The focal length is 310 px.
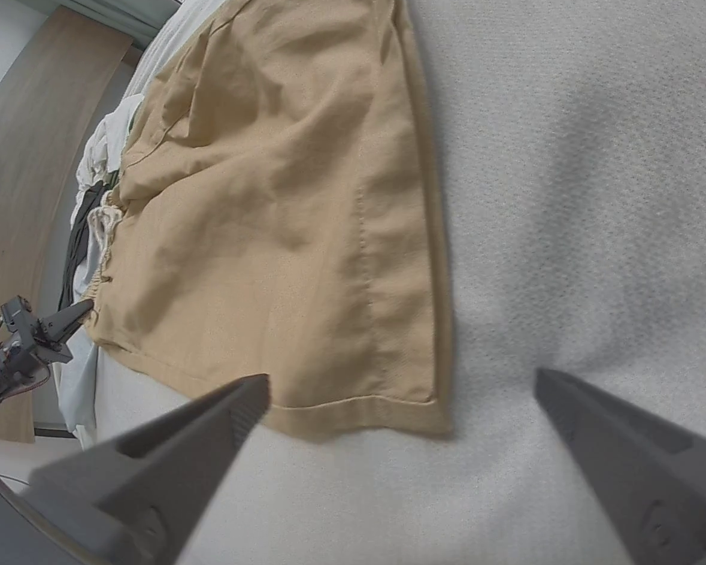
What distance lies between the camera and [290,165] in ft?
0.420

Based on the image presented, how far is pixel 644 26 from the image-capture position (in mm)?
44

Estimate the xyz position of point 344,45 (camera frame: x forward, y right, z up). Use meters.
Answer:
(0.120, -0.008, 0.111)

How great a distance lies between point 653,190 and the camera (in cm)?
4.9

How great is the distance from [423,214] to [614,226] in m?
0.052

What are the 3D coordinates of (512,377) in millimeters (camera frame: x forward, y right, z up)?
(71, 39, -25)

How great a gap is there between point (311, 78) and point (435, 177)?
93mm

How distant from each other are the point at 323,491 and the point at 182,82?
282 mm

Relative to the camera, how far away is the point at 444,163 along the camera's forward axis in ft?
0.289

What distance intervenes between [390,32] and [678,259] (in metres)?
0.119

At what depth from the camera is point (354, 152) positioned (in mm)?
115

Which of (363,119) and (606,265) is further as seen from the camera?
(363,119)

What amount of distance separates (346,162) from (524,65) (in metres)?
0.074

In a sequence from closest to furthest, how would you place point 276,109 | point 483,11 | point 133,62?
point 483,11 < point 276,109 < point 133,62

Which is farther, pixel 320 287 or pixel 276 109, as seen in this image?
pixel 276 109

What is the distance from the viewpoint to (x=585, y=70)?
58 mm

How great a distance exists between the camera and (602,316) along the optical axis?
58mm

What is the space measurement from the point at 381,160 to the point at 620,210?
6.9 cm

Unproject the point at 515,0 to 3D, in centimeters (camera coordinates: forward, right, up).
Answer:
(7.1, 5.5, 9.8)

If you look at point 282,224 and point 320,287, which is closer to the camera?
point 320,287

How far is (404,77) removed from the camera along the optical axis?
88 millimetres

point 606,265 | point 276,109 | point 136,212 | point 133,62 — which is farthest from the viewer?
point 133,62

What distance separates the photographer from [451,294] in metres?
0.084
